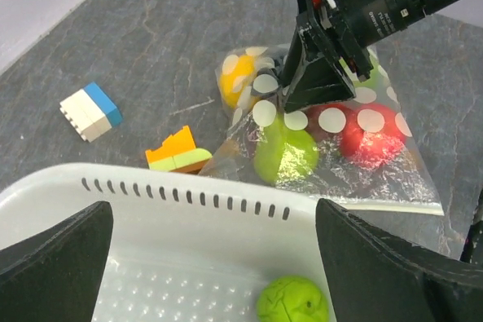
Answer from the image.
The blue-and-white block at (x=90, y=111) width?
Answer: About 6.2 cm
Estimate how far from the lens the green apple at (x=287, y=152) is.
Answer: About 38.4 cm
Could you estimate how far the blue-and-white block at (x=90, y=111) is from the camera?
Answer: About 48.7 cm
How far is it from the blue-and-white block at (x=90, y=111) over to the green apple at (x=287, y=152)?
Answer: About 27.8 cm
